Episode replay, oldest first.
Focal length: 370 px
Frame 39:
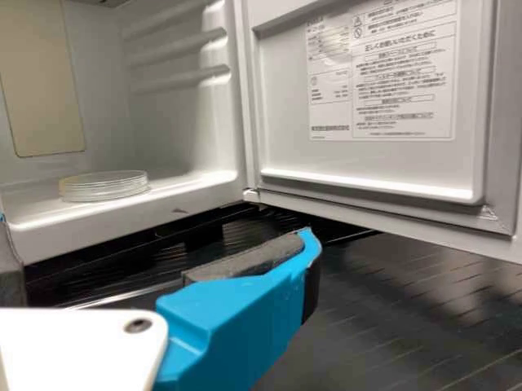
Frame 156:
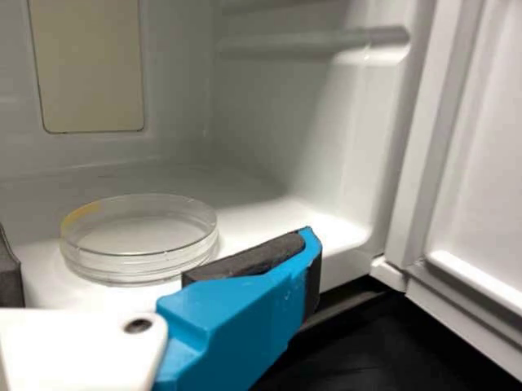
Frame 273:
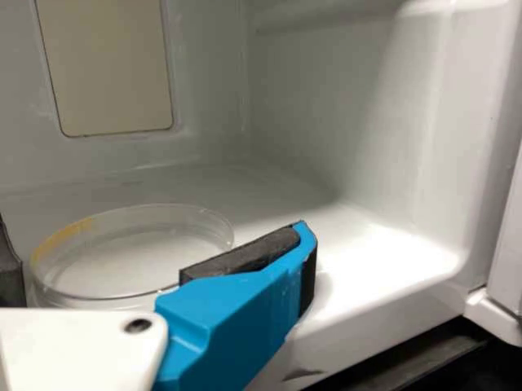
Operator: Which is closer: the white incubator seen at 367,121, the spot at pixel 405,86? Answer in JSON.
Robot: {"estimate": "spot at pixel 405,86"}
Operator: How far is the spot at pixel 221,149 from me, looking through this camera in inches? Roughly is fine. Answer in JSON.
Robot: {"estimate_in": 16}
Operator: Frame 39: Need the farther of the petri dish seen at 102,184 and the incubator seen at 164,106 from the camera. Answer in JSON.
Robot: {"estimate": "incubator"}
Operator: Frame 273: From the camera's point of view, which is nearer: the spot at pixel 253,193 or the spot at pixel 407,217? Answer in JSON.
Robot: {"estimate": "spot at pixel 407,217"}
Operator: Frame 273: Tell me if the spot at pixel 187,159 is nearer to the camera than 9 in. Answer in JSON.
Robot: {"estimate": false}
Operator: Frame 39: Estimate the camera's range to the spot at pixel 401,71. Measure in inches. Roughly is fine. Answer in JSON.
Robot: {"estimate_in": 12}
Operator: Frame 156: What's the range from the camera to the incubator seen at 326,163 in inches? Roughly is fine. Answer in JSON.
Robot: {"estimate_in": 12}
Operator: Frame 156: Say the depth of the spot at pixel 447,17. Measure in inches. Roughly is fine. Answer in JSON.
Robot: {"estimate_in": 8}
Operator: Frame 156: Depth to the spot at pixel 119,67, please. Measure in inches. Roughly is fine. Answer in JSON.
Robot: {"estimate_in": 16}
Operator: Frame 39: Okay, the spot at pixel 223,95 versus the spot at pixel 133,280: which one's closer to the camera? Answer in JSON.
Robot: {"estimate": "spot at pixel 133,280"}
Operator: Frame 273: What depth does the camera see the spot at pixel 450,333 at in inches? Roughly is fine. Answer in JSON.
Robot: {"estimate_in": 8}
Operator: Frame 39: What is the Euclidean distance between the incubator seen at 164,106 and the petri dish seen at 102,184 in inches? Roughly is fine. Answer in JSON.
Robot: {"estimate_in": 9}
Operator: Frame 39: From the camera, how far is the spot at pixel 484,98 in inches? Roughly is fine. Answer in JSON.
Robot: {"estimate_in": 10}
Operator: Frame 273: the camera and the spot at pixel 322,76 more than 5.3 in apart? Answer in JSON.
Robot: {"estimate": true}
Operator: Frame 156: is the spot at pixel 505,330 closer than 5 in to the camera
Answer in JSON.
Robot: {"estimate": false}
